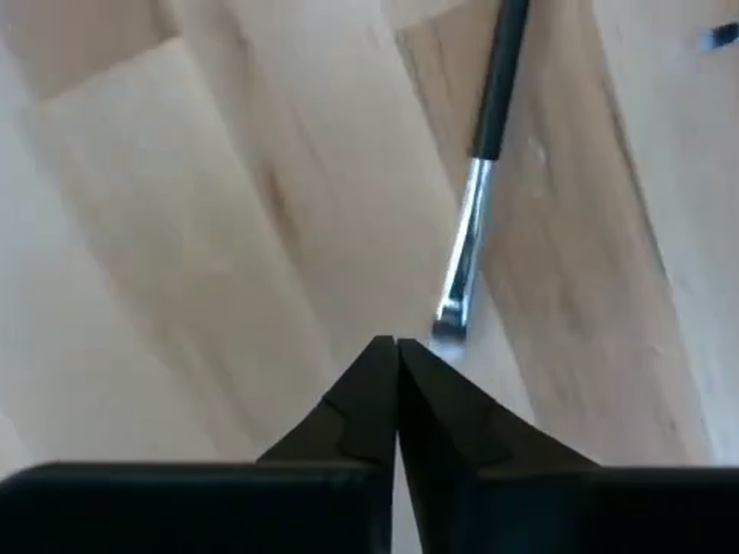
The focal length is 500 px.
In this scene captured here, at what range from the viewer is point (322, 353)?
0.134m

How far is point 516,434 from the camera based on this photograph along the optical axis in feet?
0.215

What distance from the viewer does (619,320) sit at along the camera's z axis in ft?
0.443

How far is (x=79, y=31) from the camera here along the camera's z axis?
11.2 centimetres

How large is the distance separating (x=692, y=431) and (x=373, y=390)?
11.7 cm

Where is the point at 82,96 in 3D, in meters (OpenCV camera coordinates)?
(-0.068, -0.043, 0.116)

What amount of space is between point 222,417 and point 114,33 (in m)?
0.100

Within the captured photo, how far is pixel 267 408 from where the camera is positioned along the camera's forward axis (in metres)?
0.137

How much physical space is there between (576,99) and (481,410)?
0.281ft

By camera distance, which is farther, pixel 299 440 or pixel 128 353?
pixel 128 353

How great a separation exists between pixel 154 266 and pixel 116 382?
0.114 feet

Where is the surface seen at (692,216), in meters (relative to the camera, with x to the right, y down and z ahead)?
(0.083, -0.016, 0.129)

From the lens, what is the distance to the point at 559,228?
0.128 metres

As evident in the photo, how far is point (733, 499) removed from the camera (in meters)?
0.035

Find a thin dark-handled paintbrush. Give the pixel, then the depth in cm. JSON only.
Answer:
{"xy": [474, 200], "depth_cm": 12.5}

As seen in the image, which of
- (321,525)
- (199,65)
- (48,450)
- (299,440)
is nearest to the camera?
(321,525)

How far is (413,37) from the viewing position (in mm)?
116

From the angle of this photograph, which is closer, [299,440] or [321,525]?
[321,525]
